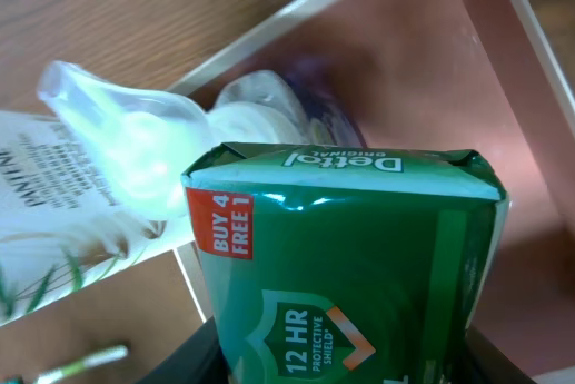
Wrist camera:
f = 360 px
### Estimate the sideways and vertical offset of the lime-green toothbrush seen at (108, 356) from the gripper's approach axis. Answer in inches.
8.3 left and 7.6 down

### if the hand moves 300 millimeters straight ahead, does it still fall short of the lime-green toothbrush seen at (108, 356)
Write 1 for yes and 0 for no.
0

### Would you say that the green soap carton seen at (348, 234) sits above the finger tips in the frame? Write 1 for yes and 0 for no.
1

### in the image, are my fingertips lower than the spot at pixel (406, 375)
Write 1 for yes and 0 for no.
0

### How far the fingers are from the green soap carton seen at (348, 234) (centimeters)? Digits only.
4.9

